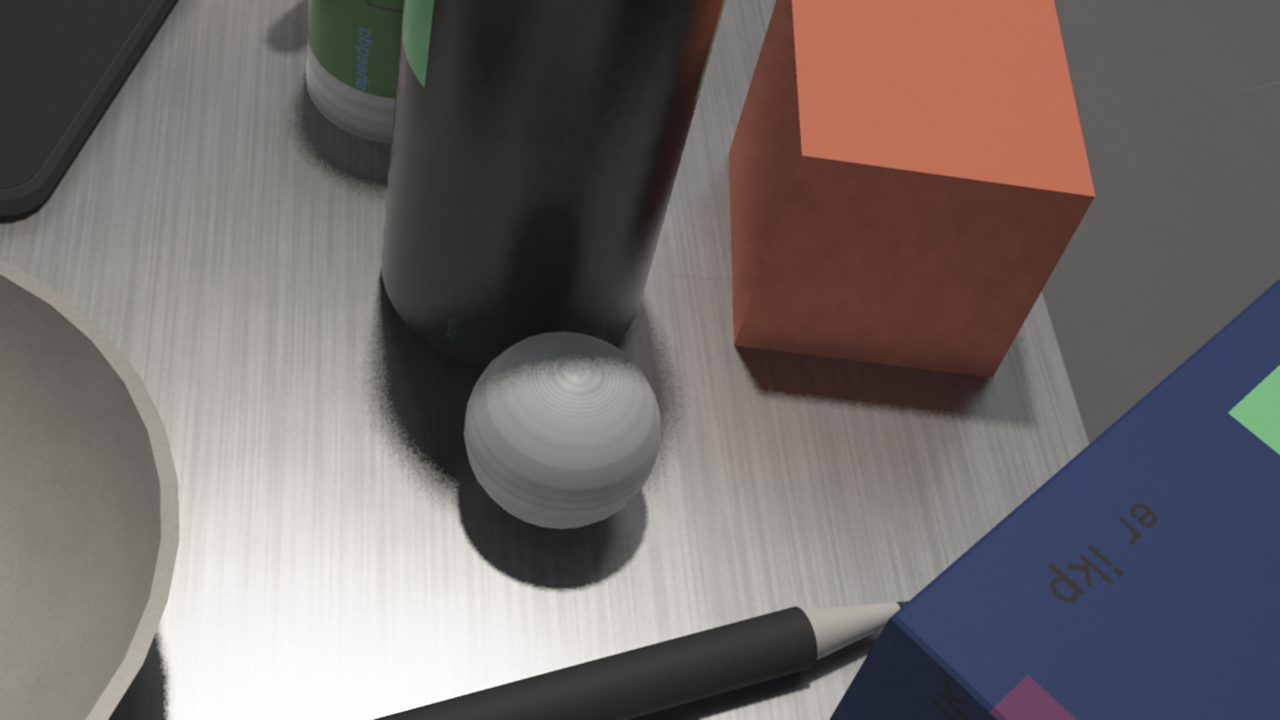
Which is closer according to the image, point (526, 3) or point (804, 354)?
point (526, 3)

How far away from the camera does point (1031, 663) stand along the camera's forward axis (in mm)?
274

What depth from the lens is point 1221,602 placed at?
288 mm

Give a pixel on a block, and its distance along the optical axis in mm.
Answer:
[903, 180], 349 mm

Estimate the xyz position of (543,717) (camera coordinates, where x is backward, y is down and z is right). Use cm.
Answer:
(-31.4, 6.6, -1.8)

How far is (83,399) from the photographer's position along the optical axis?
311 mm

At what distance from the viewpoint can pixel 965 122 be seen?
35.9cm

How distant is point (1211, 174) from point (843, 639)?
201 mm

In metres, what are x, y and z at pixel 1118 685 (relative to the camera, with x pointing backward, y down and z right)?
(-0.274, 0.053, 0.077)

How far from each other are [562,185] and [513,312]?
39 mm

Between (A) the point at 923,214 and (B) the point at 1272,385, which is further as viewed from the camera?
(A) the point at 923,214

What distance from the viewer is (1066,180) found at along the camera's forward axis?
1.161ft

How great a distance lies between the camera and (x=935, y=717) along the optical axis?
279mm

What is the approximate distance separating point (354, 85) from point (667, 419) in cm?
10.9

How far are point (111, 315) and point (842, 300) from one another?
0.16 metres

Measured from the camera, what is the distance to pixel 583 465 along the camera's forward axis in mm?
326

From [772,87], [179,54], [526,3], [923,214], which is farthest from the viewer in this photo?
[179,54]

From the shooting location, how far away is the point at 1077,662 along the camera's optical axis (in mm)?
275
